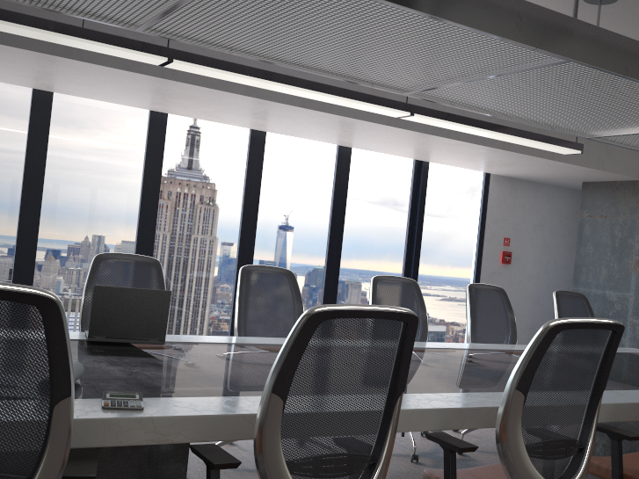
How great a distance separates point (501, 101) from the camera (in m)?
4.70

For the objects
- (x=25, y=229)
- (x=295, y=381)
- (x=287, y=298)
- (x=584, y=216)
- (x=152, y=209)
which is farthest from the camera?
(x=584, y=216)

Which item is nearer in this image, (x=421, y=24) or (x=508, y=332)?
(x=421, y=24)

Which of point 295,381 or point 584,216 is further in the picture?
point 584,216

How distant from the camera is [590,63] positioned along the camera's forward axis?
360 cm

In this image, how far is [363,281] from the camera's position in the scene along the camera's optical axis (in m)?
9.66

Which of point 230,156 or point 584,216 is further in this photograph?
point 584,216

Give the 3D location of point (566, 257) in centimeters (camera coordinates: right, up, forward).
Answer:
(363, -27, 1126)

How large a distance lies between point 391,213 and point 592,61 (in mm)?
6246

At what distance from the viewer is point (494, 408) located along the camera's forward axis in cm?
308

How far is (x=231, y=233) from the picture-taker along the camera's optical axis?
8.77 meters

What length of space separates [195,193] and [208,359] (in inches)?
201

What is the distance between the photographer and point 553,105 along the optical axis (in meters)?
4.63

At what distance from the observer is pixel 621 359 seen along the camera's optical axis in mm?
5401

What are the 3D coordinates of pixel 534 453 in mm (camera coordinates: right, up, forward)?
(773, -767, 2756)

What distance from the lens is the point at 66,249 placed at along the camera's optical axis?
7922 mm

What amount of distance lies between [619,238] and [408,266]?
8.73 feet

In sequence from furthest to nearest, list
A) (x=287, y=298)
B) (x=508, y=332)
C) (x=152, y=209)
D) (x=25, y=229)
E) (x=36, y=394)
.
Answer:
(x=152, y=209) → (x=25, y=229) → (x=508, y=332) → (x=287, y=298) → (x=36, y=394)

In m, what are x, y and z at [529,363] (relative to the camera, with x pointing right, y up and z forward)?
(0.73, -0.43, 2.67)

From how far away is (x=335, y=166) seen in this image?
9.40 meters

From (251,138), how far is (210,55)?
2.35 meters

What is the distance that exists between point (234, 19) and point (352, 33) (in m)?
0.54

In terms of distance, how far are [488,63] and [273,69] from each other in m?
3.25
